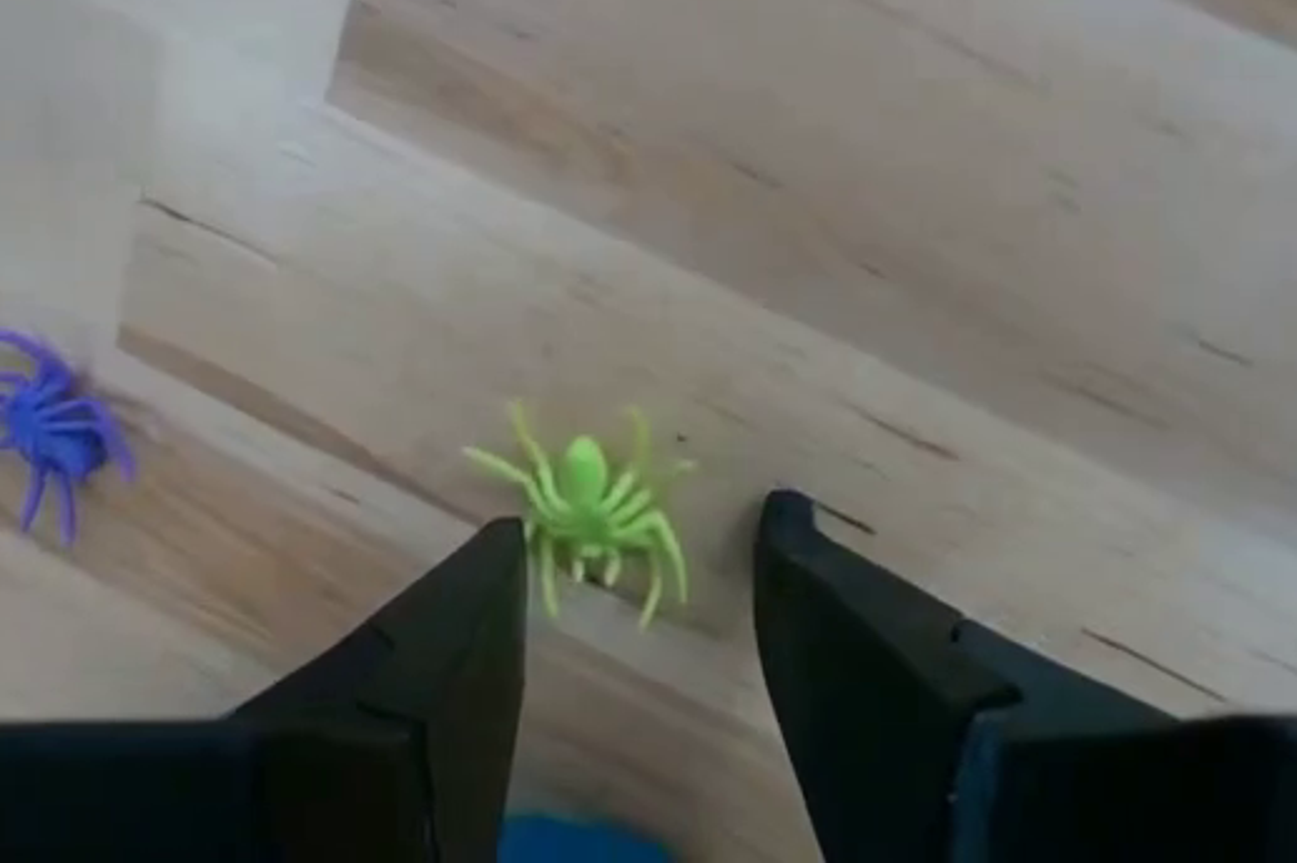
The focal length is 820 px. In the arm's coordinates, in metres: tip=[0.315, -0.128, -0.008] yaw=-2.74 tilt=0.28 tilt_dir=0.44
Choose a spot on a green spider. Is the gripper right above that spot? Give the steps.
Green spider: pixel (588, 505)
Spot straight below the gripper: (651, 548)
Error right in the image: about -0.008 m
Error up in the image: about 0.006 m
Image right, in the arm's axes = (cos(yaw), sin(yaw)) = (cos(-2.74), sin(-2.74)) = (-0.920, -0.391)
Image up, in the arm's axes = (-sin(yaw), cos(yaw)) = (0.391, -0.920)
Move = error right * image right + error up * image up = -0.008 * (-0.920, -0.391) + 0.006 * (0.391, -0.920) = (0.010, -0.002) m
Goal = tip + move = (0.315, -0.128) + (0.010, -0.002) = (0.325, -0.130) m
Length of the move = sqrt(0.010^2 + (-0.002)^2) = 0.010 m
Lined up (within 0.02 m)? 0.010 < 0.02, so yes
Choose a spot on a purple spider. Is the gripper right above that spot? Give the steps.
Purple spider: pixel (33, 422)
Spot straight below the gripper: (651, 548)
Error right in the image: about -0.095 m
Error up in the image: about 0.010 m
Image right, in the arm's axes = (cos(yaw), sin(yaw)) = (cos(-2.74), sin(-2.74)) = (-0.920, -0.391)
Image up, in the arm's axes = (-sin(yaw), cos(yaw)) = (0.391, -0.920)
Move = error right * image right + error up * image up = -0.095 * (-0.920, -0.391) + 0.010 * (0.391, -0.920) = (0.091, 0.028) m
Goal = tip + move = (0.315, -0.128) + (0.091, 0.028) = (0.406, -0.100) m
Length of the move = sqrt(0.091^2 + 0.028^2) = 0.095 m
Lined up (within 0.02 m)? 0.095 >= 0.02, so no
